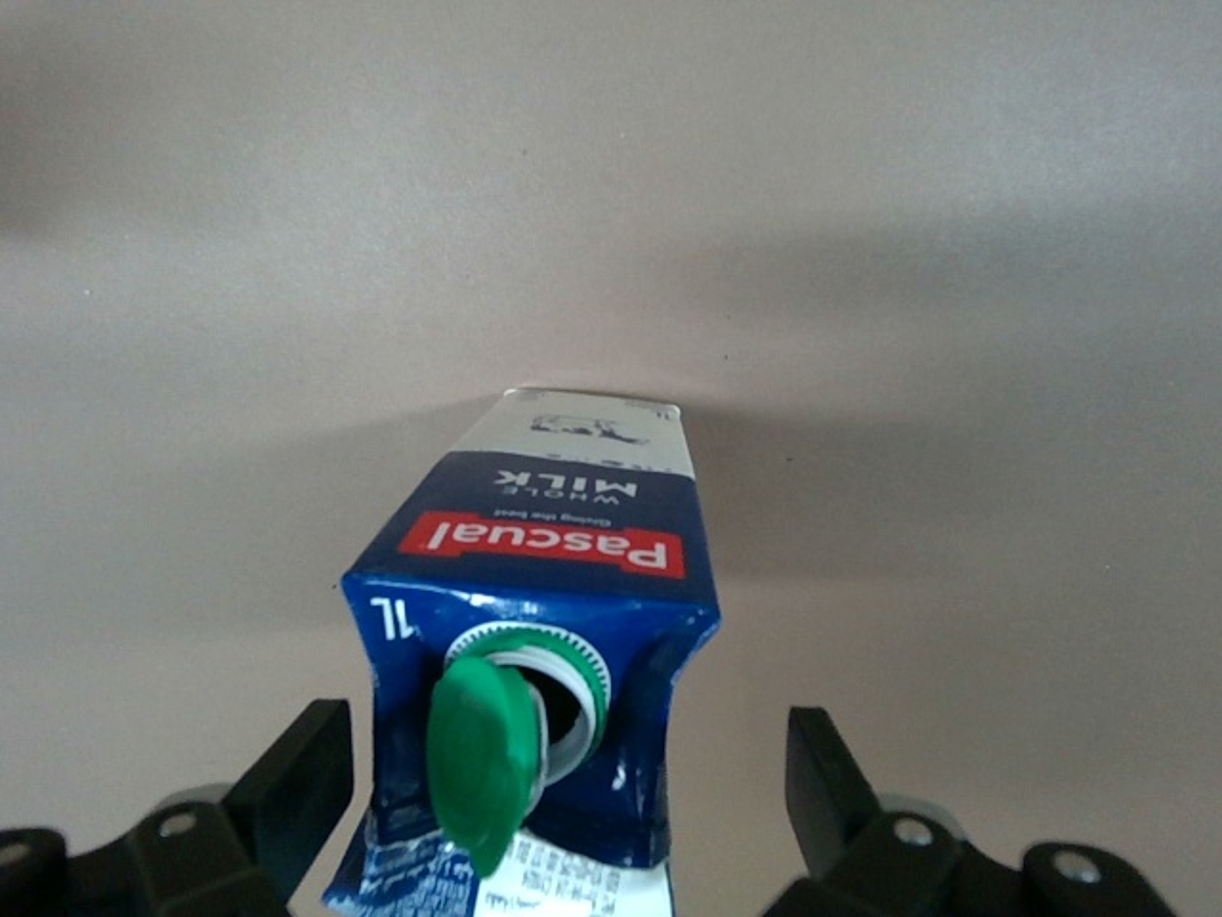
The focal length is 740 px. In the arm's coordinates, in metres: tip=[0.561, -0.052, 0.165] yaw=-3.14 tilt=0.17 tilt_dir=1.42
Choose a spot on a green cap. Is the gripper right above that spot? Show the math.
Green cap: pixel (485, 740)
Spot straight below the gripper: (570, 746)
Offset right in the picture ≈ -0.010 m
Offset up in the picture ≈ 0.027 m
Picture right, in the arm's axes = (cos(yaw), sin(yaw)) = (cos(-3.14), sin(-3.14)) = (-1.000, -0.002)
Picture up, in the arm's axes = (-sin(yaw), cos(yaw)) = (0.002, -1.000)
Move = offset right × picture right + offset up × picture up = -0.010 × (-1.000, -0.002) + 0.027 × (0.002, -1.000) = (0.010, -0.027) m
New position = tip + move = (0.561, -0.052) + (0.010, -0.027) = (0.571, -0.079) m
Distance to move = √(0.010² + (-0.027)²) = 0.029 m
Lined up (within 0.02 m)? 0.029 ≥ 0.02, so no
